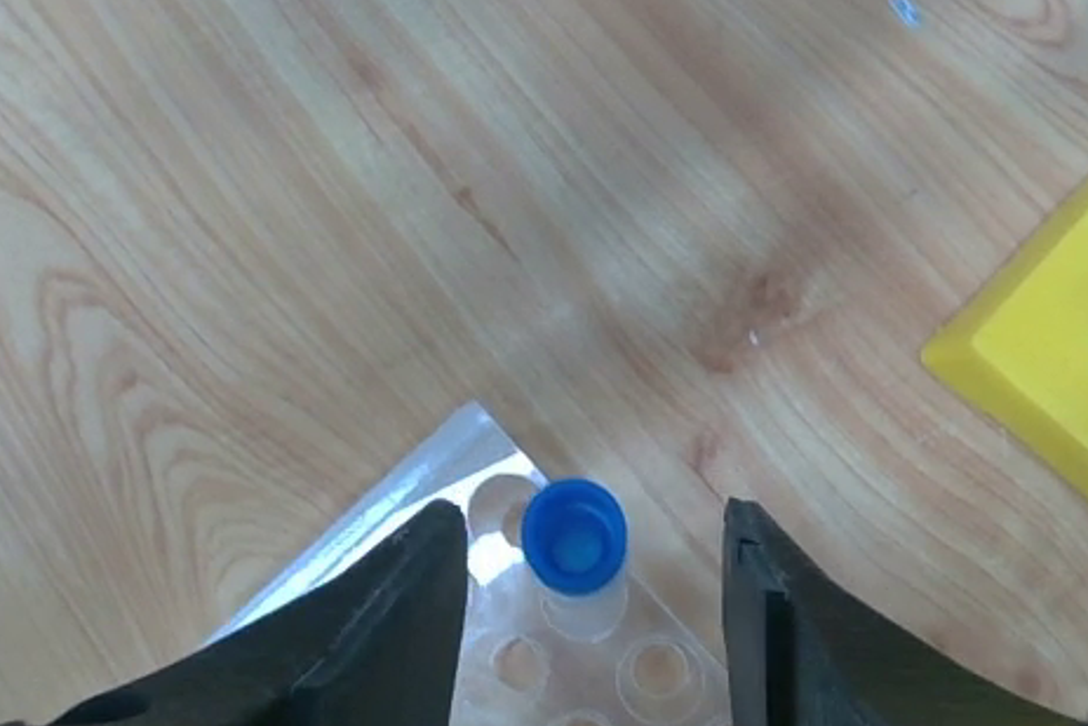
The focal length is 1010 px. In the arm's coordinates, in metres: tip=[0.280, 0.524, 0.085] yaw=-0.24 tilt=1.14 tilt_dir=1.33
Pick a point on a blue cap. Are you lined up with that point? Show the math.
Blue cap: pixel (572, 527)
Going straight down, the gripper lands at: (594, 526)
Error right in the image ~ 0.000 m
Error up in the image ~ -0.004 m
Image right, in the arm's axes = (cos(yaw), sin(yaw)) = (cos(-0.24), sin(-0.24)) = (0.971, -0.238)
Image up, in the arm's axes = (-sin(yaw), cos(yaw)) = (0.238, 0.971)
Move = error right * image right + error up * image up = 0.000 * (0.971, -0.238) + (-0.004) * (0.238, 0.971) = (-0.001, -0.004) m
New position = tip + move = (0.280, 0.524) + (-0.001, -0.004) = (0.279, 0.520) m
Length of the move = sqrt((-0.001)**2 + (-0.004)**2) = 0.004 m
Lined up (within 0.02 m)? 0.004 < 0.02, so yes
